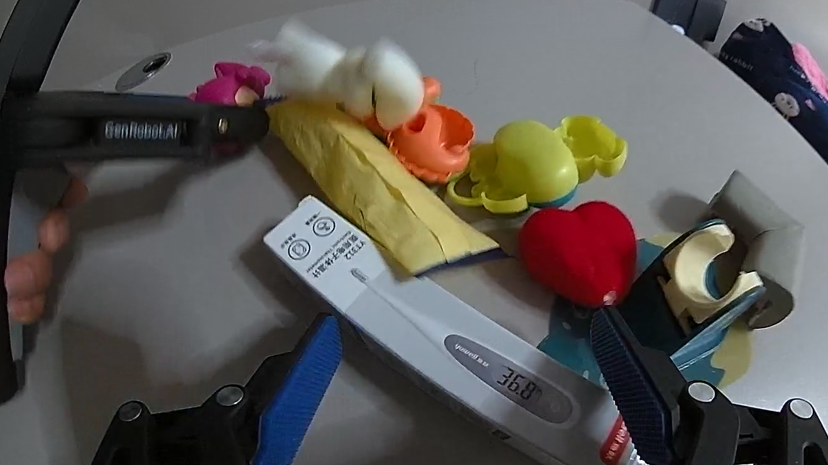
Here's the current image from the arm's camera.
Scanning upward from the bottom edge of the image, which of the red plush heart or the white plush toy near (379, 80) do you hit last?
The white plush toy

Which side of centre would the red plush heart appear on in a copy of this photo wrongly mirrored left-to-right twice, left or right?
Right

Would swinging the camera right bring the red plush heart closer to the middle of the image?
Yes

